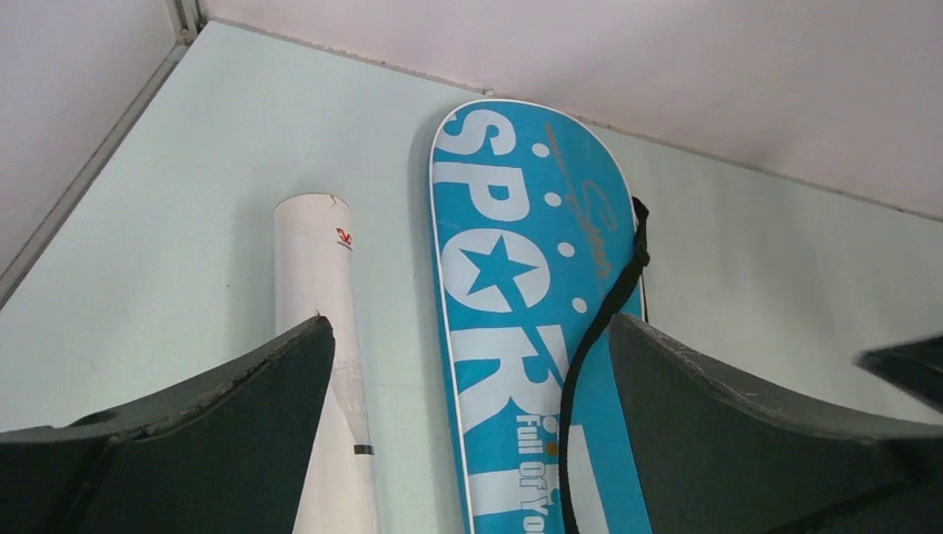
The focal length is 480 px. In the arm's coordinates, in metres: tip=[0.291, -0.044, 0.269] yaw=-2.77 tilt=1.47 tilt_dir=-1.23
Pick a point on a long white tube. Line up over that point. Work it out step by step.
Long white tube: pixel (313, 216)
Where the gripper would land: (388, 475)
Offset right in the image: about -0.084 m
Offset up in the image: about 0.181 m
Image right, in the arm's axes = (cos(yaw), sin(yaw)) = (cos(-2.77), sin(-2.77)) = (-0.932, -0.363)
Image up, in the arm's axes = (-sin(yaw), cos(yaw)) = (0.363, -0.932)
Move = offset right * image right + offset up * image up = -0.084 * (-0.932, -0.363) + 0.181 * (0.363, -0.932) = (0.144, -0.138) m
New position = tip + move = (0.291, -0.044) + (0.144, -0.138) = (0.435, -0.182) m
Length of the move = sqrt(0.144^2 + (-0.138)^2) = 0.199 m
Already lined up (within 0.02 m)? 0.199 >= 0.02, so no
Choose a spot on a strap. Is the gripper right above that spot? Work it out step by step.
Strap: pixel (623, 286)
Where the gripper would land: (388, 475)
Offset right in the image: about 0.213 m
Offset up in the image: about 0.179 m
Image right, in the arm's axes = (cos(yaw), sin(yaw)) = (cos(-2.77), sin(-2.77)) = (-0.932, -0.363)
Image up, in the arm's axes = (-sin(yaw), cos(yaw)) = (0.363, -0.932)
Move = offset right * image right + offset up * image up = 0.213 * (-0.932, -0.363) + 0.179 * (0.363, -0.932) = (-0.134, -0.244) m
New position = tip + move = (0.291, -0.044) + (-0.134, -0.244) = (0.157, -0.288) m
Length of the move = sqrt((-0.134)^2 + (-0.244)^2) = 0.278 m
Lined up (within 0.02 m)? 0.278 >= 0.02, so no
